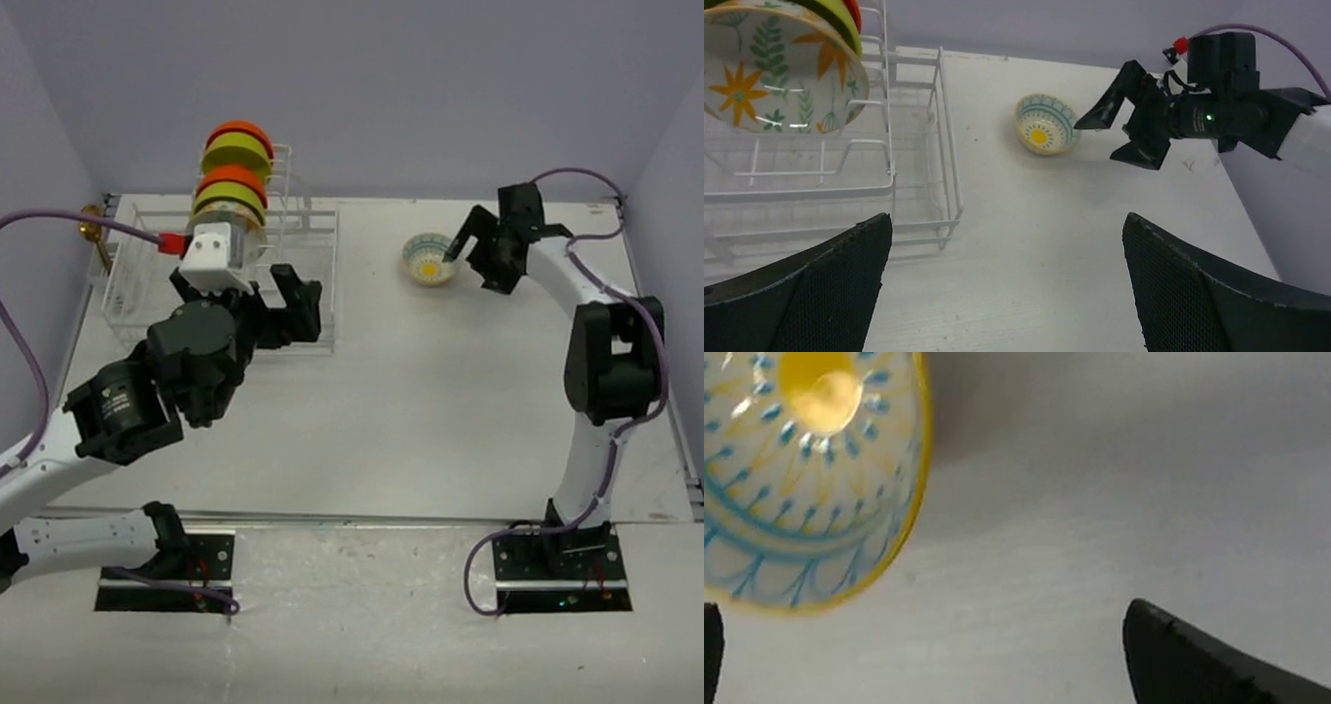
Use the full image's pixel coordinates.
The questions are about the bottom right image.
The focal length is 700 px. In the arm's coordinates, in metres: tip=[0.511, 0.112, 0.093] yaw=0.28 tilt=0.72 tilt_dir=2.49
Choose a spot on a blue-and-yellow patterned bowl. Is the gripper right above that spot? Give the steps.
Blue-and-yellow patterned bowl: at (756, 377)
Spot straight below the gripper: (1038, 510)
Gap right in the picture ≈ -0.095 m
Gap up in the picture ≈ 0.037 m
Picture right, in the arm's axes = (cos(yaw), sin(yaw)) = (cos(0.28), sin(0.28)) = (0.961, 0.276)
Picture up, in the arm's axes = (-sin(yaw), cos(yaw)) = (-0.276, 0.961)
Move = gap right * picture right + gap up * picture up = -0.095 * (0.961, 0.276) + 0.037 * (-0.276, 0.961) = (-0.102, 0.009) m
Goal = tip + move = (0.511, 0.112) + (-0.102, 0.009) = (0.409, 0.121) m
Length of the move = sqrt((-0.102)^2 + 0.009^2) = 0.102 m
Lined up (within 0.02 m)? 0.102 >= 0.02, so no
